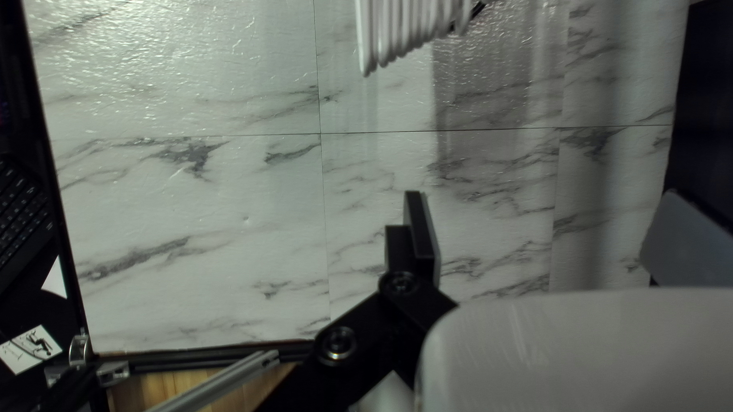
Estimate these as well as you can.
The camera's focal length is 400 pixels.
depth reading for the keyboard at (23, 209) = 643 millimeters
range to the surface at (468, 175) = 546 millimeters
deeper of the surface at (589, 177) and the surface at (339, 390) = the surface at (589, 177)
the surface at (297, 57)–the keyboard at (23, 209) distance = 517 millimeters
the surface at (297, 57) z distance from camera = 500 millimeters
